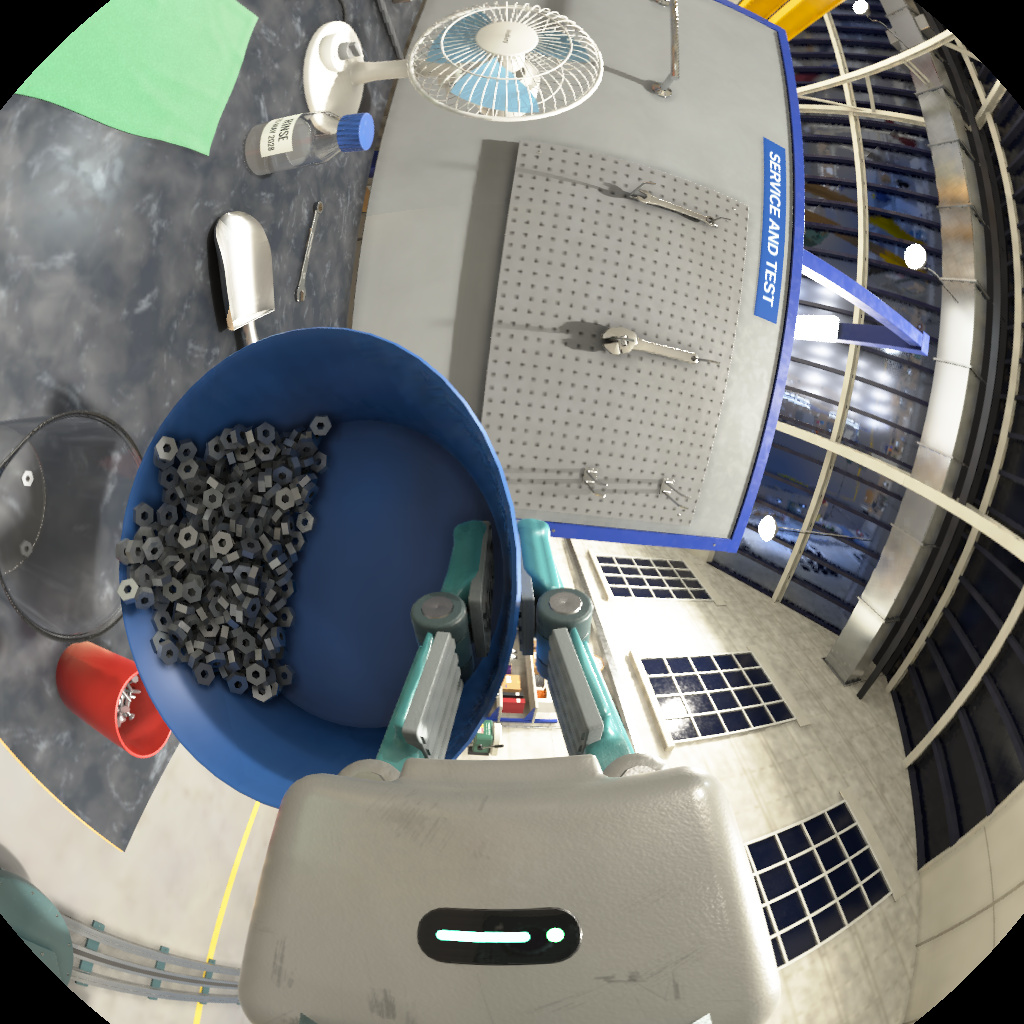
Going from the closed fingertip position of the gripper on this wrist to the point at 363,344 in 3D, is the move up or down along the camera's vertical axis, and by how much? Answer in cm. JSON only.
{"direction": "up", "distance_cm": 7.8}

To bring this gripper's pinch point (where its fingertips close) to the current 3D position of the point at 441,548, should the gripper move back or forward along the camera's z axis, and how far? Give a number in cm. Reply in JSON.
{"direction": "forward", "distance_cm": 4.0}

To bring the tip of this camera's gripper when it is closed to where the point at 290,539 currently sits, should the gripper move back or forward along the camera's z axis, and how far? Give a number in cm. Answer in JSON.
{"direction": "forward", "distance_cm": 4.0}

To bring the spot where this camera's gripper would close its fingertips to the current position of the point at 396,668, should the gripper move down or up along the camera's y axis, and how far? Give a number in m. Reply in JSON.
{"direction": "down", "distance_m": 0.052}

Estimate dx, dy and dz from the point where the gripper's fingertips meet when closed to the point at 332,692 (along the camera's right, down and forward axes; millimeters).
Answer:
(-85, 68, 30)

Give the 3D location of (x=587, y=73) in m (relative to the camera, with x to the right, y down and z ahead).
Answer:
(0.161, -0.933, 0.442)

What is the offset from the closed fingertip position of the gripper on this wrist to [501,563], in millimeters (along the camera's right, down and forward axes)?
(-1, 2, 36)

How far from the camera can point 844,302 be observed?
4416 millimetres

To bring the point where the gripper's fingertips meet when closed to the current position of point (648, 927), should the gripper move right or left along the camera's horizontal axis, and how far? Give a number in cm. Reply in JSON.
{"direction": "right", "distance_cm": 1.9}

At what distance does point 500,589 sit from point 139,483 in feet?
0.558

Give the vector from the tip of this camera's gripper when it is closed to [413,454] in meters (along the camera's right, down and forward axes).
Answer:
(-0.044, -0.048, 0.048)

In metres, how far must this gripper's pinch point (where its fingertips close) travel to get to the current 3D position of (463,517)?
0.049

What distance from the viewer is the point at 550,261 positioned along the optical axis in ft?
2.029

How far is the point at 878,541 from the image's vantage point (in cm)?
474.1

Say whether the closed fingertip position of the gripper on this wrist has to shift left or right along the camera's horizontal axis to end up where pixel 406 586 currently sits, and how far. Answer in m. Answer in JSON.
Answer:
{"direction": "left", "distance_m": 0.045}

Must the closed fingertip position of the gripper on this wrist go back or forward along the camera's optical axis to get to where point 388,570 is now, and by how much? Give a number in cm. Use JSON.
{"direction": "forward", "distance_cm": 3.9}

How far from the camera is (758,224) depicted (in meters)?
0.585

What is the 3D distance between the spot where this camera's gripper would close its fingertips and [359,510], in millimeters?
86

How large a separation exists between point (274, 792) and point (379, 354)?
0.160 metres

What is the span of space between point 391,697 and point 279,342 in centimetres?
16.0
